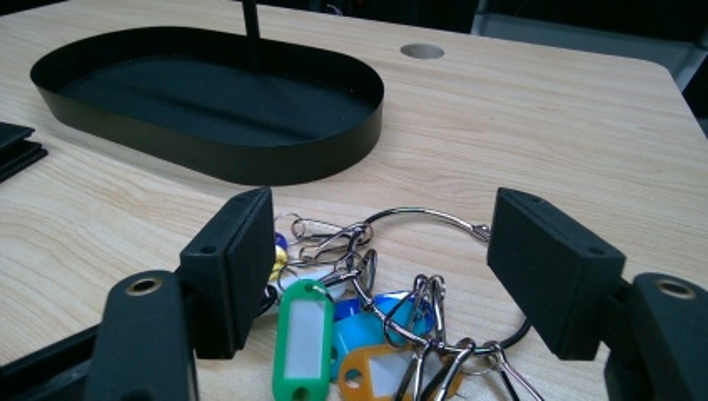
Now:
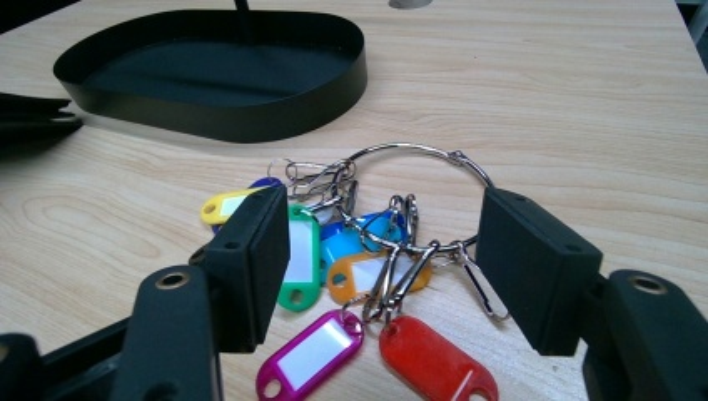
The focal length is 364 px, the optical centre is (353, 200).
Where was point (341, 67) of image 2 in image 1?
[356, 113]
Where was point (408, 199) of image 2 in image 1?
[434, 280]
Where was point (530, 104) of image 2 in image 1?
[552, 178]
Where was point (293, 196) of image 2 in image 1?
[300, 260]
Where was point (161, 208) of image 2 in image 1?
[138, 254]
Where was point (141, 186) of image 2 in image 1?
[116, 222]
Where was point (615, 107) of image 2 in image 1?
[639, 192]
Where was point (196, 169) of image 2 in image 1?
[184, 209]
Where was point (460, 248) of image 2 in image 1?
[497, 350]
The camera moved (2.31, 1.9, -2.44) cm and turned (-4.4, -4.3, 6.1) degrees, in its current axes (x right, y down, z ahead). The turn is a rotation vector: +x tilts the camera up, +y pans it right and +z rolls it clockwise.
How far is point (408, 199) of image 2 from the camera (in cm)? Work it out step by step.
In image 1: (434, 280)
Lens distortion: small
Corrected for the turn = (434, 280) rotated by (4.4, 4.3, -6.1) degrees = (469, 242)
Disparity in x = 469 - 408 = 61 px
Pixels from centre = 469 - 353 = 116 px
Depth = (focal length * move right - pixels from centre * move ahead) / disparity = (364 * 2.31 - 116 * (-2.44)) / 61 = (840.84 - (-283.04)) / 61 = 1123.88 / 61 = 18.4 cm
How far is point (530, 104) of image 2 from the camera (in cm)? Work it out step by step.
In image 1: (552, 178)
Lens distortion: small
Corrected for the turn = (552, 178) rotated by (4.4, 4.3, -6.1) degrees = (586, 124)
Disparity in x = 586 - 530 = 56 px
Pixels from centre = 586 - 353 = 233 px
Depth = (focal length * move right - pixels from centre * move ahead) / disparity = (364 * 2.31 - 233 * (-2.44)) / 56 = (840.84 - (-568.52)) / 56 = 1409.36 / 56 = 25.2 cm
